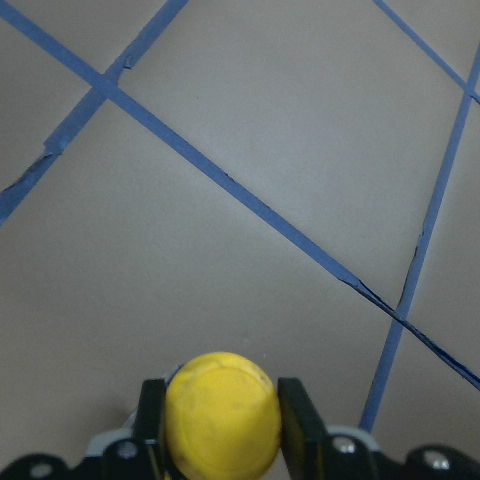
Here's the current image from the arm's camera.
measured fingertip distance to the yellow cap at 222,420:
18 mm
